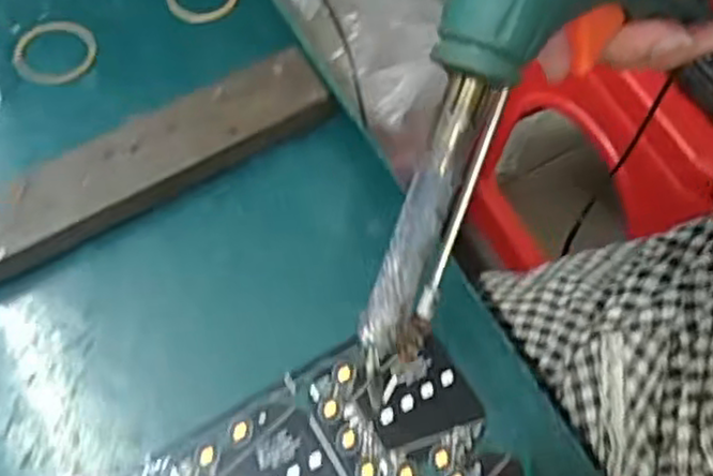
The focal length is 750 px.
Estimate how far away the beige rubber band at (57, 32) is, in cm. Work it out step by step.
Opposite edges: (11, 55), (97, 55)
Physical span ≈ 3.7 cm
Span in pixels = 97 - 11 = 86 px
Depth = focal length × physical span / span in pixels = 750 × 3.7 / 86 = 32.3 cm
